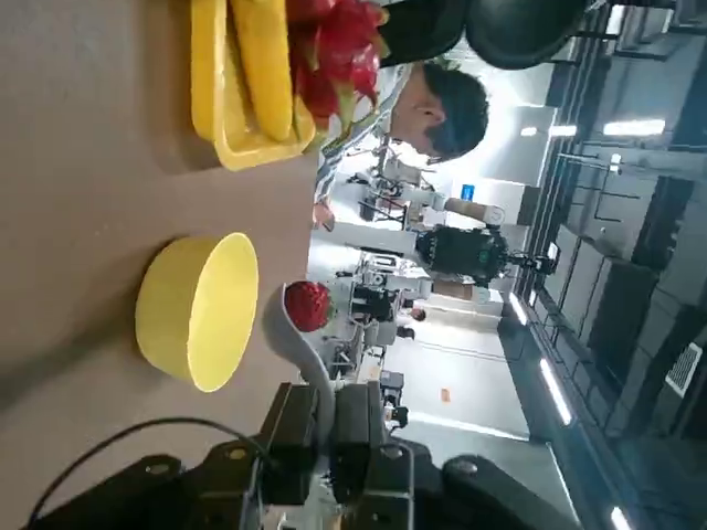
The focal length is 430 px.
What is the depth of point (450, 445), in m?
6.291
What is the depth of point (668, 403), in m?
4.180
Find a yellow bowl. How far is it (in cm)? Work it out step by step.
Location: (175, 322)
Opposite edges: (181, 379), (210, 238)
Size in the image = sqrt((210 - 181)^2 + (379 - 238)^2) = 144 px
Real size ≈ 9.6 cm
Depth = focal length * real size / size in the image = 430 * 9.6 / 144 = 28.7 cm
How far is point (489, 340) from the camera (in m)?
7.134
